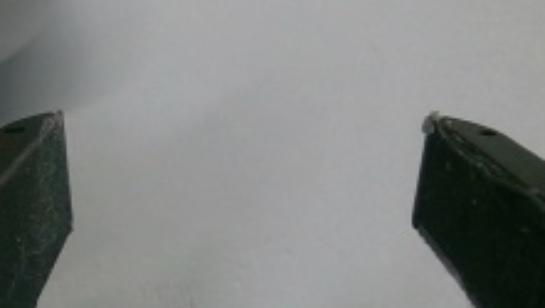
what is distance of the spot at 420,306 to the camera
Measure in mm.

It's roughly 185 mm from the lens.

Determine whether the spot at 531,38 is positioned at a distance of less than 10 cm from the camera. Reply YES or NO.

NO

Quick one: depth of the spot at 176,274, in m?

Close to 0.17 m.

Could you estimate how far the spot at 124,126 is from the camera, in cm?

Estimated at 18 cm.

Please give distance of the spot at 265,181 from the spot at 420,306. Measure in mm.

Just about 67 mm.

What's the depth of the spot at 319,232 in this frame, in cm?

Around 19 cm.

